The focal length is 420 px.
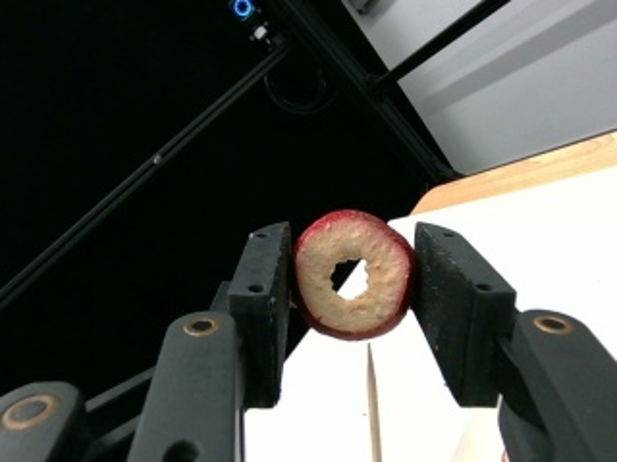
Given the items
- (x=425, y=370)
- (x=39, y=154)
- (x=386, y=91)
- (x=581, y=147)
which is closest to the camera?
(x=425, y=370)

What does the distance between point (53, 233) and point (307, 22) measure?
101.7cm

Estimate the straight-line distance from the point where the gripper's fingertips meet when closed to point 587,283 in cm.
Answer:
26.7

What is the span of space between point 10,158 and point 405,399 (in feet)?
3.877

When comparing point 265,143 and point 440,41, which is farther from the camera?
point 265,143

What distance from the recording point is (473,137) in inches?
66.21

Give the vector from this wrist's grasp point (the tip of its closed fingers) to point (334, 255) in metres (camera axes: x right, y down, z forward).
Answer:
(-0.006, -0.002, -0.031)

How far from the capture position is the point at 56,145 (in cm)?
114.5

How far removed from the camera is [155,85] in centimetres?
127.7

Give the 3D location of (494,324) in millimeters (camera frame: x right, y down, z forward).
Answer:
(31, 16, 69)

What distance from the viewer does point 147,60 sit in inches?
50.08

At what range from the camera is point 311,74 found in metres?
1.501

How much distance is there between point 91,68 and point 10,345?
30.58 inches

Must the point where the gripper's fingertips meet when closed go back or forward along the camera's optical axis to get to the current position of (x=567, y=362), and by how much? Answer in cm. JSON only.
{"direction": "back", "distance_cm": 5.5}

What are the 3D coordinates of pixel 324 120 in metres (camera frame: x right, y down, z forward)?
(0.061, -0.405, 1.528)

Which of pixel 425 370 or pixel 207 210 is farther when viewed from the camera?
pixel 207 210

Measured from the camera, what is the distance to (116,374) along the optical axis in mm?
1154

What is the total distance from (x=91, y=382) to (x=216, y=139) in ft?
2.573

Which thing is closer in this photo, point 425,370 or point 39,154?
point 425,370

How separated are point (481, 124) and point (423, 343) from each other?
1465 millimetres

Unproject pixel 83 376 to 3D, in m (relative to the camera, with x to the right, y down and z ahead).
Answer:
(-0.595, 0.387, 1.119)

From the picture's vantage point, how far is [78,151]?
1166mm

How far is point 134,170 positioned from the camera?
122.4 cm

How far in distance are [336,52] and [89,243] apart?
0.991m

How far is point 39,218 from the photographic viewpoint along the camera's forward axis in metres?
1.110

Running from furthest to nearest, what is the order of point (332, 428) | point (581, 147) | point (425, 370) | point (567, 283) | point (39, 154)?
point (39, 154)
point (581, 147)
point (332, 428)
point (425, 370)
point (567, 283)

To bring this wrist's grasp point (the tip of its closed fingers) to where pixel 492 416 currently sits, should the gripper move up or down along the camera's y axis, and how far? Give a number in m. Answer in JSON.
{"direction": "down", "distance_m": 0.113}
